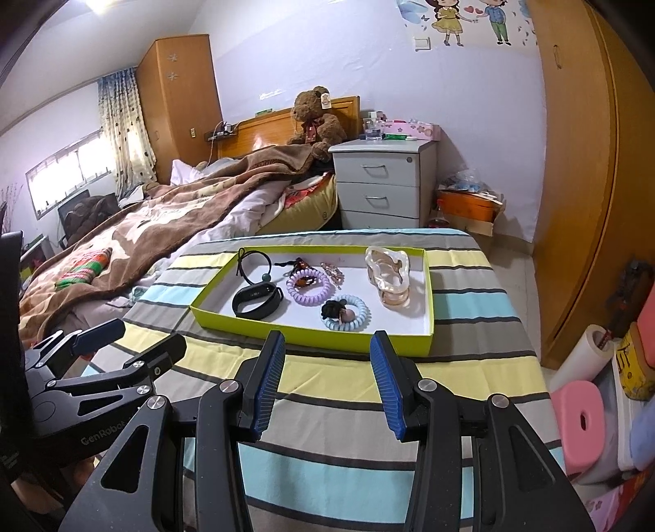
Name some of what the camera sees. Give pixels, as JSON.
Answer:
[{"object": "tray", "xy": [425, 287]}]

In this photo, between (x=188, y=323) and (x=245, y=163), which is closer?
(x=188, y=323)

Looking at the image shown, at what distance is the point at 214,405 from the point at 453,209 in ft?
4.11

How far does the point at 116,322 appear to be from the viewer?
0.16 m

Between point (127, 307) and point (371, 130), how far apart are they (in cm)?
121.7

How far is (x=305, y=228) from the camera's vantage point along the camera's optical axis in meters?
1.05

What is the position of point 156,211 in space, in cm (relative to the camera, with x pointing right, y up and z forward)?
(-95.2, 35.4, 115.4)

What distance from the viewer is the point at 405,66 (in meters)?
0.98

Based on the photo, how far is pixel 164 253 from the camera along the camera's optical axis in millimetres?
639

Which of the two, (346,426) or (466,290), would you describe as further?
(466,290)

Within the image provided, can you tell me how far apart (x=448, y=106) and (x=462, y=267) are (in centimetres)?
119.4

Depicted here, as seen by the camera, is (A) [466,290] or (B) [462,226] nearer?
(A) [466,290]

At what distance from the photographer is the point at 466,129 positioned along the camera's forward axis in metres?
1.01

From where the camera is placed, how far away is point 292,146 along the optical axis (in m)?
1.18

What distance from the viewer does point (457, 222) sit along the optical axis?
106.9cm

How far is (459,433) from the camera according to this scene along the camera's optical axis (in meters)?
0.05

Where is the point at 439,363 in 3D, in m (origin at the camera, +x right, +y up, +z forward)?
(0.108, -0.084, 0.211)

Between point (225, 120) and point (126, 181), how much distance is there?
126.1 cm
